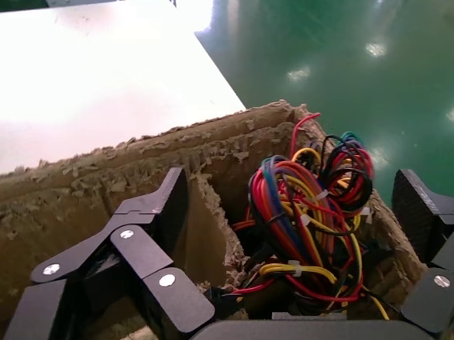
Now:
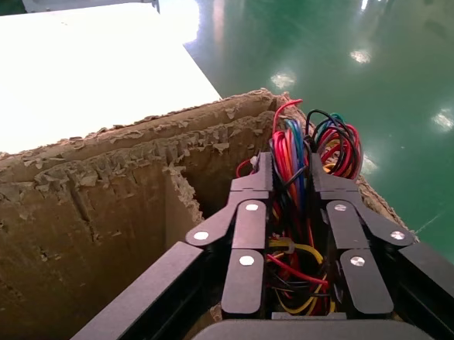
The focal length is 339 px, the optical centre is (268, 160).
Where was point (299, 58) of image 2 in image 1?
[314, 52]
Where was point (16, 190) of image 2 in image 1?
[55, 196]
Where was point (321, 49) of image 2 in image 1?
[336, 42]
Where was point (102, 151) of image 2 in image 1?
[131, 160]
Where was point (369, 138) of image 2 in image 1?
[382, 134]
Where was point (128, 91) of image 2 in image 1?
[146, 87]
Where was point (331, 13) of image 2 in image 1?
[348, 6]
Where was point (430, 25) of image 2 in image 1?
[448, 19]
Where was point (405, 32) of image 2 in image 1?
[422, 26]
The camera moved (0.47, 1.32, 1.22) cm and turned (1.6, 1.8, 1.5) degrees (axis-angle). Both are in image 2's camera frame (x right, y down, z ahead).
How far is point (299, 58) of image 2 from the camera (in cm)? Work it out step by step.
Match in image 1: (314, 52)
Lens distortion: small
Corrected for the turn = (314, 52) rotated by (-1.6, -1.8, -1.5) degrees = (300, 62)
Disparity in y = 62 − 58 = 4 px, too small to triangulate
Estimated depth ≈ 185.4 cm
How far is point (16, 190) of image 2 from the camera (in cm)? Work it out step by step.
Match in image 1: (55, 196)
Lens distortion: small
Corrected for the turn = (55, 196) rotated by (-1.6, -1.8, -1.5) degrees = (40, 212)
Disparity in x = 40 − 16 = 24 px
Pixels from centre = 40 − 268 = -228 px
Depth = (focal length × move right − pixels from centre × move ahead) ÷ disparity = (339 × 0.47 − (-228) × 1.22) ÷ 24 = (159.33 − (-278.16)) ÷ 24 = 437.49 ÷ 24 = 18.2 cm
